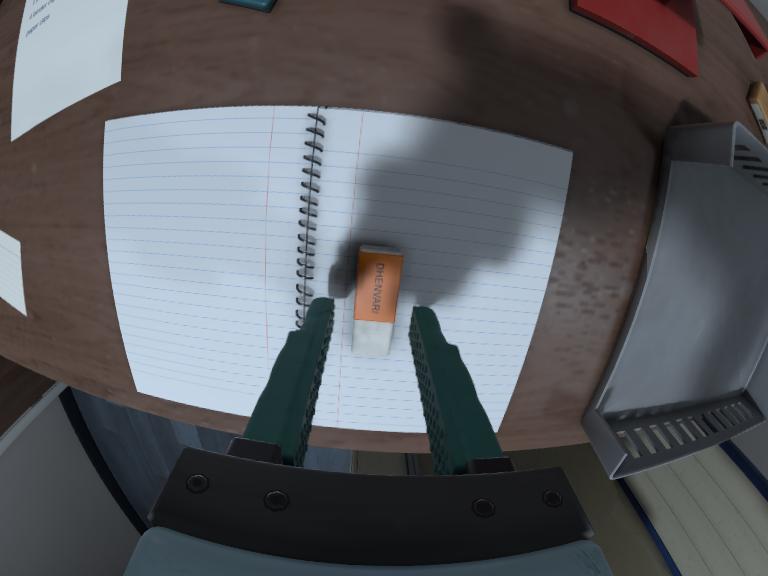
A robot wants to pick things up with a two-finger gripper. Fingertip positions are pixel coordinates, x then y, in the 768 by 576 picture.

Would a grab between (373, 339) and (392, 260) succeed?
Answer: No

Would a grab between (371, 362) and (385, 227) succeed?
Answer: Yes

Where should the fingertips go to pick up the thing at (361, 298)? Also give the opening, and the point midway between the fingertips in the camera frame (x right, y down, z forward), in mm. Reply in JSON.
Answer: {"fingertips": [[334, 296], [415, 303]], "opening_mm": 45, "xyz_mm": [-5, 7, 186]}

